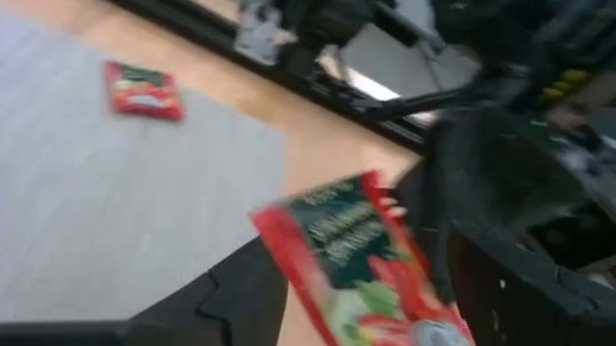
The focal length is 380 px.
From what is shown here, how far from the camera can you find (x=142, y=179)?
0.321 metres

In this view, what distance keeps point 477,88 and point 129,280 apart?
0.812ft

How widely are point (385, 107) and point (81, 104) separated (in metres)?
0.389

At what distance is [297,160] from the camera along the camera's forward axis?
1.462 ft

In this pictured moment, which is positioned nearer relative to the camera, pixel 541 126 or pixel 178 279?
pixel 541 126

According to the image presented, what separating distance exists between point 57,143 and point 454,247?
1.017ft

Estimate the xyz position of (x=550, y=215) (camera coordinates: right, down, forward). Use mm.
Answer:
(97, 17, 148)

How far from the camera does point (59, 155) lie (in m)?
0.297

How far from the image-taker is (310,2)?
1.555 ft

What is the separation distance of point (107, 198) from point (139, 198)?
2.2 centimetres

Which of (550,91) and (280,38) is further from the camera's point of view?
(280,38)

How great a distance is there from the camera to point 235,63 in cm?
50.9

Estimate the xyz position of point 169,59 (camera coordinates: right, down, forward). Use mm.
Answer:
(-157, -129, 443)

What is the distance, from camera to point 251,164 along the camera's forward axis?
1.316 ft

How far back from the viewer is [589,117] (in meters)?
0.150

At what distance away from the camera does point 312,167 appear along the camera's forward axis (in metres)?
0.451

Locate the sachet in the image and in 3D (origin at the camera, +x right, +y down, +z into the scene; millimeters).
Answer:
(370, 275), at (18, 29, 107)

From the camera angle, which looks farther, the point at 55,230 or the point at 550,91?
the point at 55,230
